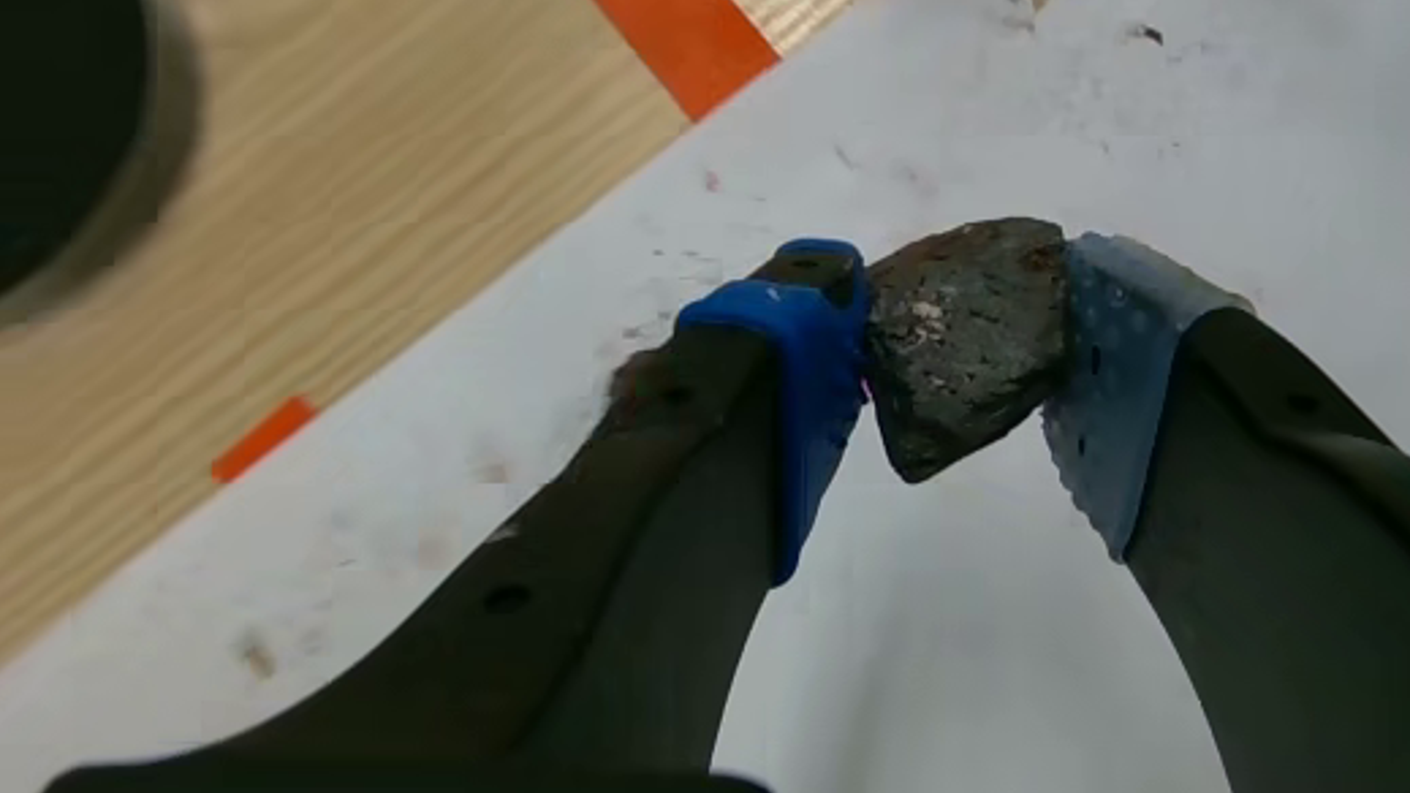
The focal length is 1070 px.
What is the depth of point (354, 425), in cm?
18.0
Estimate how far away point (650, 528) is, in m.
0.084
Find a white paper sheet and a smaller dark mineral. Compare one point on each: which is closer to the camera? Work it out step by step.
White paper sheet: pixel (1370, 128), depth ≈ 18.5 cm
Smaller dark mineral: pixel (965, 335), depth ≈ 13.1 cm
Comparison: 13.1 < 18.5
Closer: smaller dark mineral
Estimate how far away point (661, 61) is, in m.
0.191
